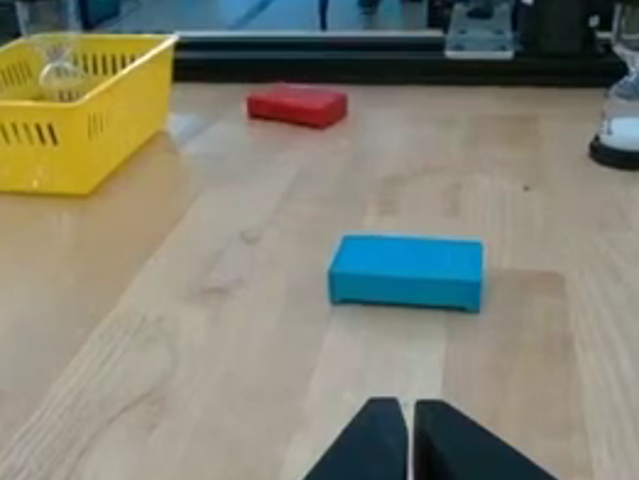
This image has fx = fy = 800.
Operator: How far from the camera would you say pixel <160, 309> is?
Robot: 0.334m
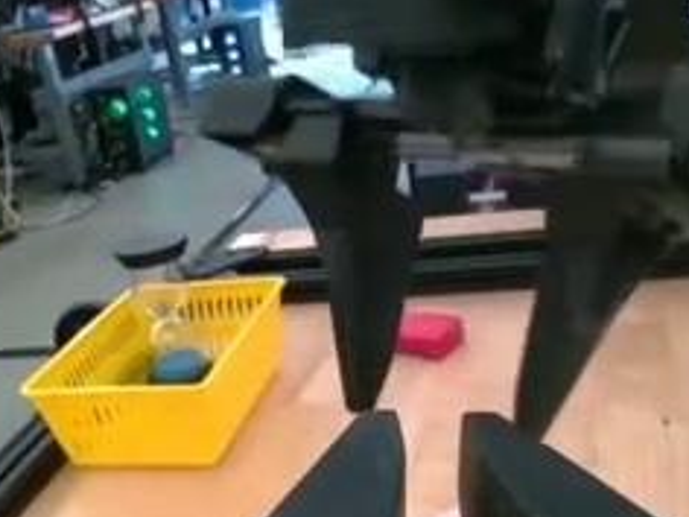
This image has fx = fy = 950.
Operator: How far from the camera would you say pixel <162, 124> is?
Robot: 4.794m
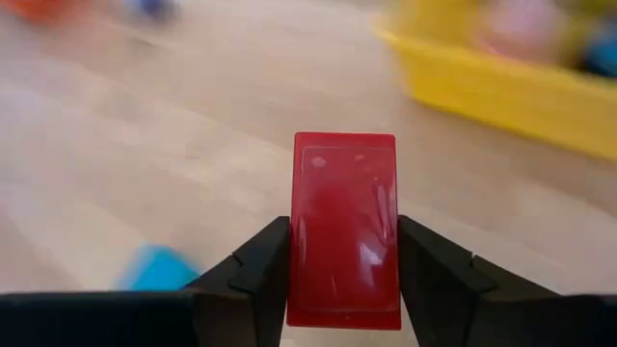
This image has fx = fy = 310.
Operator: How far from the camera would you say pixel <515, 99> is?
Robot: 0.145m
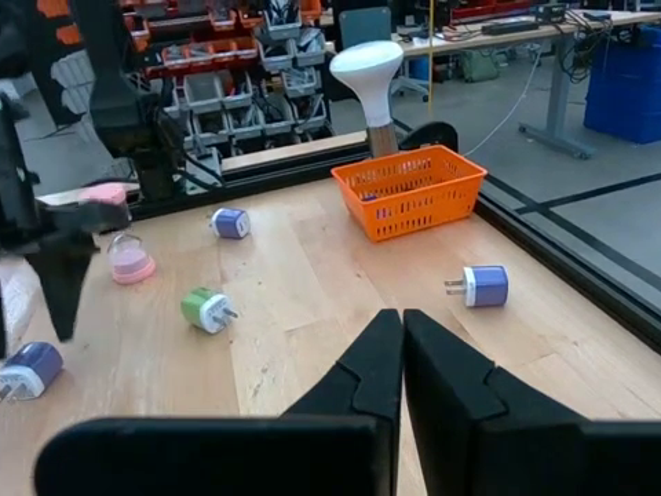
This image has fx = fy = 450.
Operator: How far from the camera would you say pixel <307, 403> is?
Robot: 0.063m
